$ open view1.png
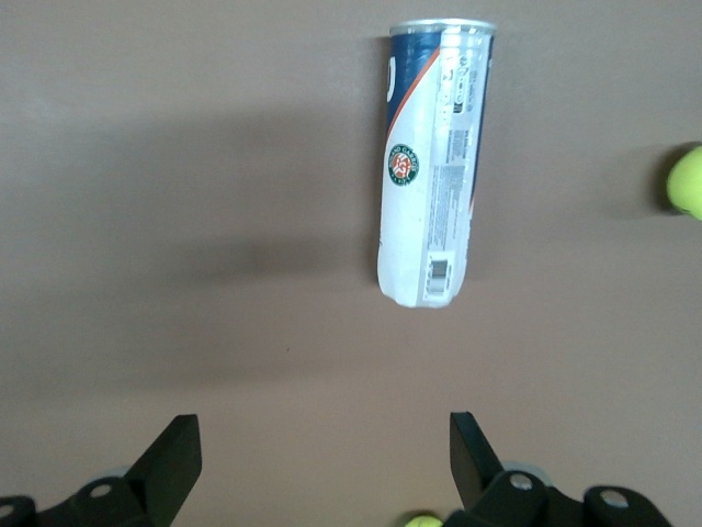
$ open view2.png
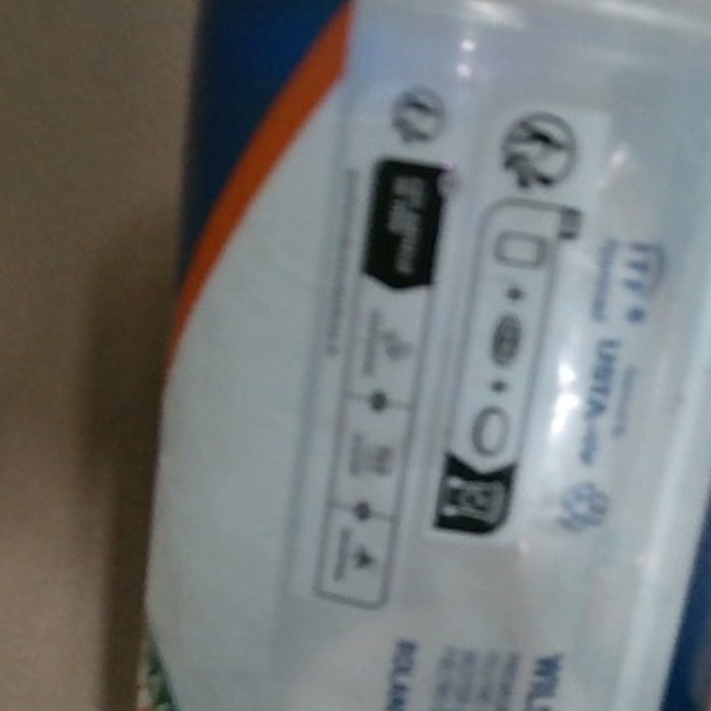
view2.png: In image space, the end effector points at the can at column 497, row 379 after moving up.
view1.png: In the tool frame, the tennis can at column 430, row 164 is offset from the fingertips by 6.6 cm to the right, 11.4 cm up and 14.9 cm forward.
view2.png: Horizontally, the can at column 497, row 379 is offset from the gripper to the right.
